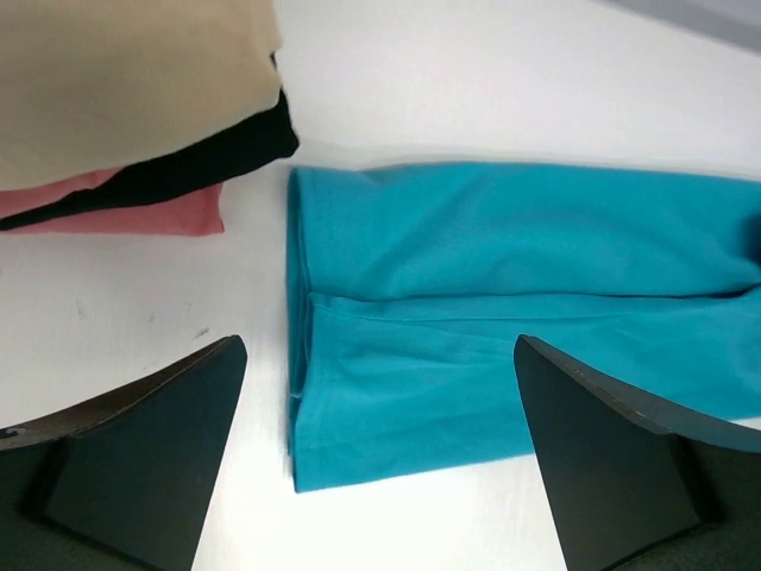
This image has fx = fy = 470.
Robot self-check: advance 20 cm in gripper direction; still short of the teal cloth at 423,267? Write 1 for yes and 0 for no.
0
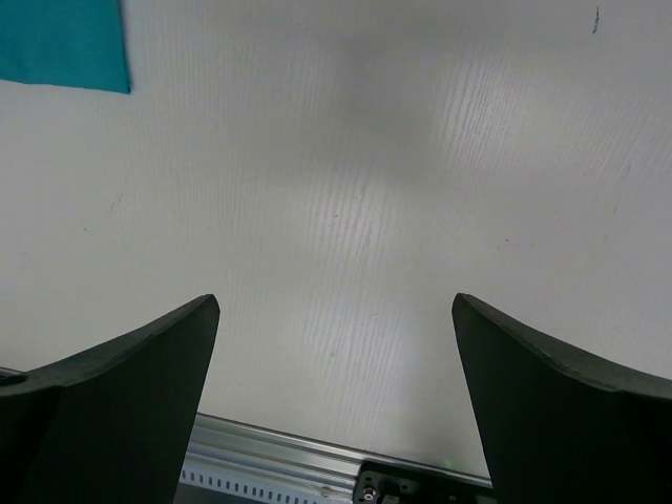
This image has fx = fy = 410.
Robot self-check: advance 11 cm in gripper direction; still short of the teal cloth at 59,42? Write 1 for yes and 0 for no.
1
